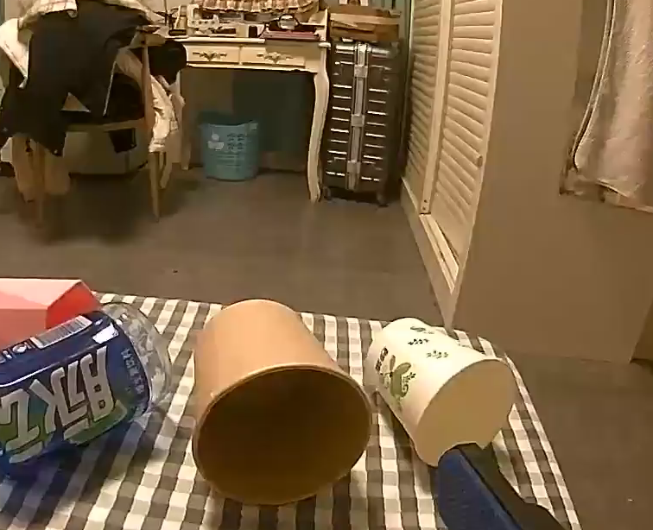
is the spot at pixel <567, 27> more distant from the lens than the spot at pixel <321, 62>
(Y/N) N
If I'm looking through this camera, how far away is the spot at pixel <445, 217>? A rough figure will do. Around 1.8 metres.
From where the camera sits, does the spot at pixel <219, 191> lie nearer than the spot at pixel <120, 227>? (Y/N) N
